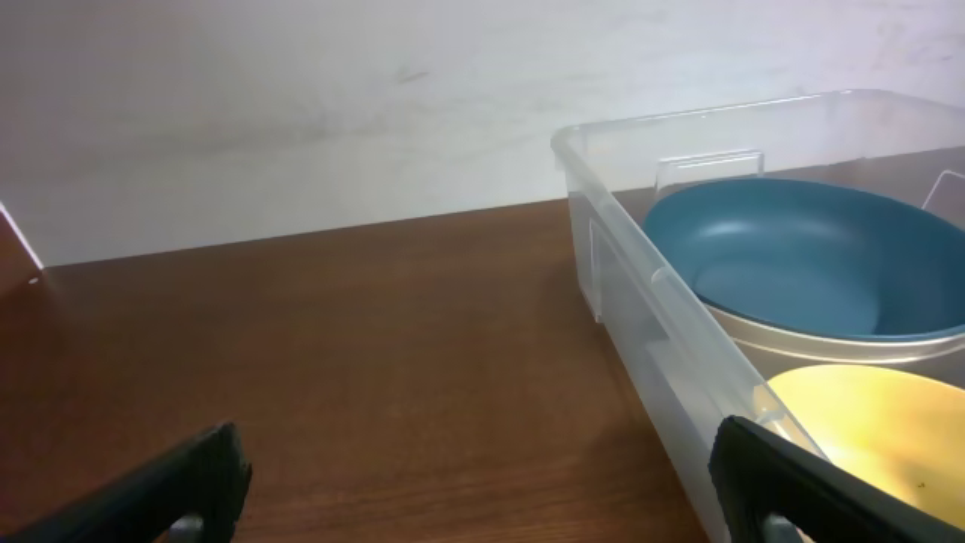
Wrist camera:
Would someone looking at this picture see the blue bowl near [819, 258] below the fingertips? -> no
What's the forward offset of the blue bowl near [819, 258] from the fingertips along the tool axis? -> around 27.9 cm
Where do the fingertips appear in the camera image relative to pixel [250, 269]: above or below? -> below
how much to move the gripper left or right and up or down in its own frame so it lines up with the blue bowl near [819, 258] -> right: 26.5 cm; down: 8.6 cm
